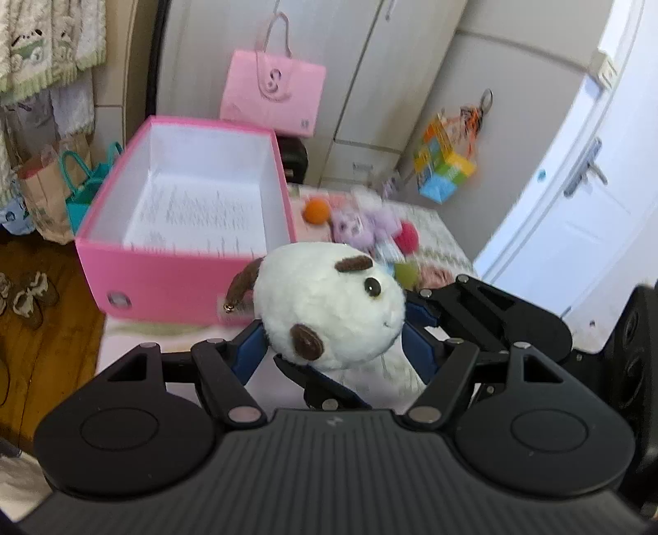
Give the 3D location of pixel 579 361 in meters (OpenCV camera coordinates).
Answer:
(0.138, 0.060, 0.123)

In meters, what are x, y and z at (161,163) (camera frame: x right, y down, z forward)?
(-0.280, -0.149, 0.433)

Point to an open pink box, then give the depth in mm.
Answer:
(185, 264), 232 mm

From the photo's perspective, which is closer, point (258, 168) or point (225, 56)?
point (258, 168)

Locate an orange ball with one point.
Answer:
[317, 211]

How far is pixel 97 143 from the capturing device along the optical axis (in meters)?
0.948

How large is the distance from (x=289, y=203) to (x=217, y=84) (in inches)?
33.08

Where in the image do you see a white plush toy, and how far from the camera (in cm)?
(329, 305), 12.7 cm

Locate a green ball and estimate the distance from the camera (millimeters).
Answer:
(406,275), 425 millimeters

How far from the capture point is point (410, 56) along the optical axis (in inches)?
39.04

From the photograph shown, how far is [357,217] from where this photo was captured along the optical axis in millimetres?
470

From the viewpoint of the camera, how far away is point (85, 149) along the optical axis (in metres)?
0.828

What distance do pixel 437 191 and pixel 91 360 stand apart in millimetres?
1313

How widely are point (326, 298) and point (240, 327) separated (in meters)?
0.221

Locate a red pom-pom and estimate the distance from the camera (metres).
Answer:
(407, 237), 0.493 metres

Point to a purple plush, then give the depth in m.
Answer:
[358, 224], 0.458 m

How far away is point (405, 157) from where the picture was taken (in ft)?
4.344

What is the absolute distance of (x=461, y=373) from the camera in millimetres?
77

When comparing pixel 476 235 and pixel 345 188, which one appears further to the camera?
pixel 345 188

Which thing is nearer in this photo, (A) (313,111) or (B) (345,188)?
(A) (313,111)

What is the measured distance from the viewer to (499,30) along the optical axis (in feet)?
2.496

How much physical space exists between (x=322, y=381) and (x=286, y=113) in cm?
93.9

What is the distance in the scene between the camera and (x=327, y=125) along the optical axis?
1134mm
